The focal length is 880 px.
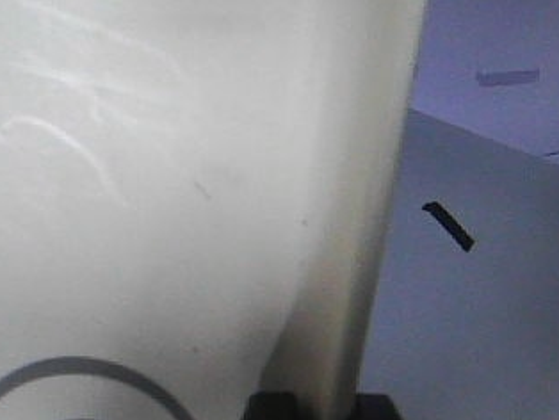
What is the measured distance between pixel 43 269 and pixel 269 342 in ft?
0.111

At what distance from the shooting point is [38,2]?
120 millimetres

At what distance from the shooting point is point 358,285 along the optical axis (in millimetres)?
119

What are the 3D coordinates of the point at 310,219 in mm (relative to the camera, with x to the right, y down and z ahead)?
(4, 1, 124)

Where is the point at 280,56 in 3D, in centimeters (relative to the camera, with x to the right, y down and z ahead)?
(0.0, -2.1, 12.0)

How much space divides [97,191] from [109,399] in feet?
0.100

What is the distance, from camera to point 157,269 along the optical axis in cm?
12.8

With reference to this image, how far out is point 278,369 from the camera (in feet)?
0.414

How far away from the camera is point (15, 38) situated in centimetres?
12.1

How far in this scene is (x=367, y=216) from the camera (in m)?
0.120

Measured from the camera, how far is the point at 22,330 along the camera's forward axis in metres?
0.129

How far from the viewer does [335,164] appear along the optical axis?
0.122 metres

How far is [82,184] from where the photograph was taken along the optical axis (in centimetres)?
12.6

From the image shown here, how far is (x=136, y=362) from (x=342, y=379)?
32 mm

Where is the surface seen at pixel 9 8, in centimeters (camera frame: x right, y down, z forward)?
(-3.6, -2.7, 12.0)

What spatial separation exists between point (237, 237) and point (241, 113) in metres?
0.018

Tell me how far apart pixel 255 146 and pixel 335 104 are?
1.3 cm
